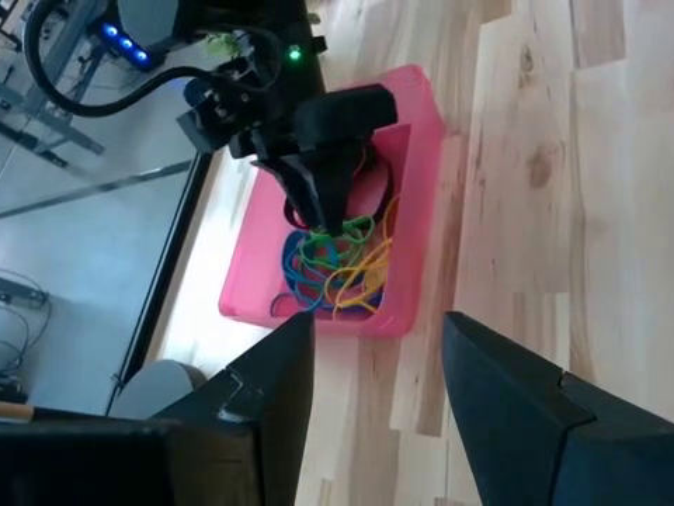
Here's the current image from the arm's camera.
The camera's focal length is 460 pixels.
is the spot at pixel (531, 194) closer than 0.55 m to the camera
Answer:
yes
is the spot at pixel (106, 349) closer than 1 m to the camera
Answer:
no
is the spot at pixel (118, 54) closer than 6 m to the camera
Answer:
yes
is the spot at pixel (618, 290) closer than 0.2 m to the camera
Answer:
no
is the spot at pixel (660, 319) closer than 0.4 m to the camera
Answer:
yes
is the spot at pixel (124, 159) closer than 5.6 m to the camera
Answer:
yes
